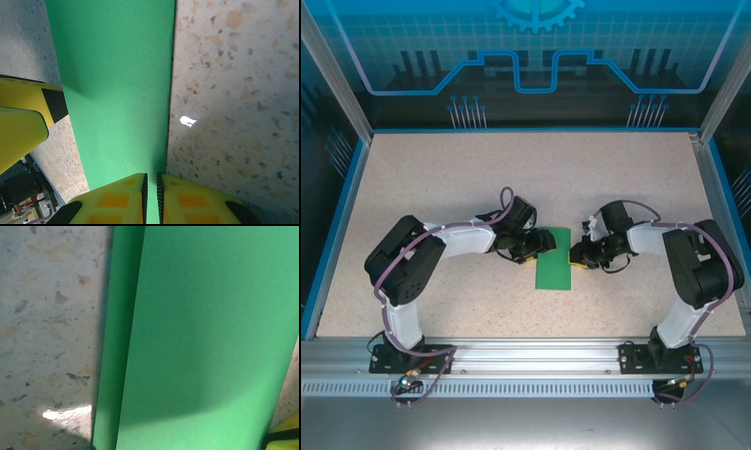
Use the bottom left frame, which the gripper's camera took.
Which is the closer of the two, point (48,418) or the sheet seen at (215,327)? Point (48,418), I think.
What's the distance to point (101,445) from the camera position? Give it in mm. Maybe 93 mm.
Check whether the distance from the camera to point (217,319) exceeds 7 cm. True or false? True.
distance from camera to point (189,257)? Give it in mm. About 90 mm.
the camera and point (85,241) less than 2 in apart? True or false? False.
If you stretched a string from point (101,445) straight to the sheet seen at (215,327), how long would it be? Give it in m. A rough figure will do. Straight line: 0.06 m.
